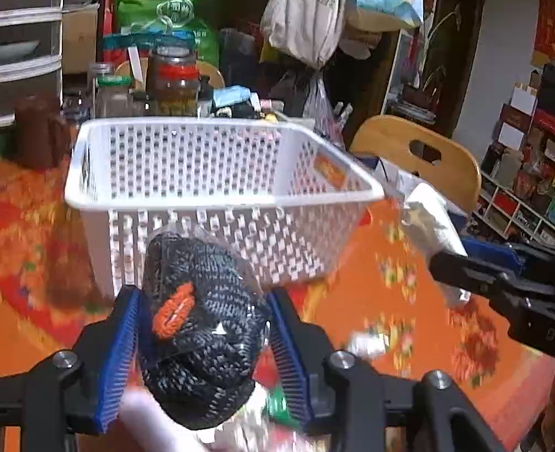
What's the camera depth reading for the spot at pixel [311, 315] (mm)? Number only. 355
As seen in the photo, which lies farther from the camera: the spot at pixel [367, 221] or the spot at pixel [256, 104]? spot at pixel [256, 104]
I want the one farther from the camera, the spot at pixel [291, 66] or the spot at pixel [263, 257]. spot at pixel [291, 66]
Could you work out the distance between the spot at pixel [256, 104] and the spot at pixel [310, 269] (mm)? Number only. 571
Work out how far the spot at pixel [291, 66] is from the spot at pixel [311, 315]. Measure in mm. Number only. 971
